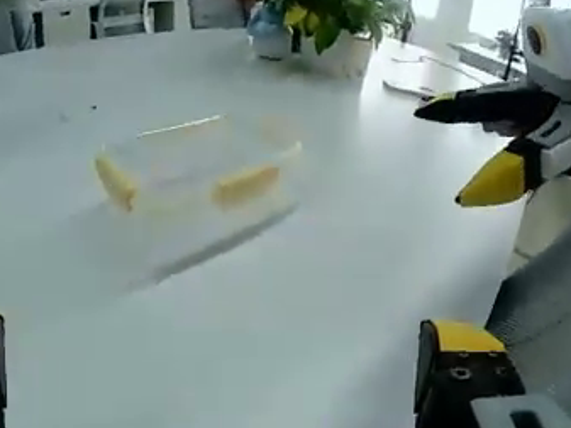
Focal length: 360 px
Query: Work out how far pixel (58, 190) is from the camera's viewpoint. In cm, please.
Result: Depth: 31.9 cm.
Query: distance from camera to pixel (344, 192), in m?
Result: Maybe 0.418 m.
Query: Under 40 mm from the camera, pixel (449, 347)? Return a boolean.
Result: False
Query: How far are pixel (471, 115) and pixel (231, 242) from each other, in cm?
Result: Around 25.0 cm, point to point.
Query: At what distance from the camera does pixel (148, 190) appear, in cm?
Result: Somewhere near 24.0 cm.
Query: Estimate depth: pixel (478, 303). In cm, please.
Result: Roughly 30.2 cm from the viewpoint.
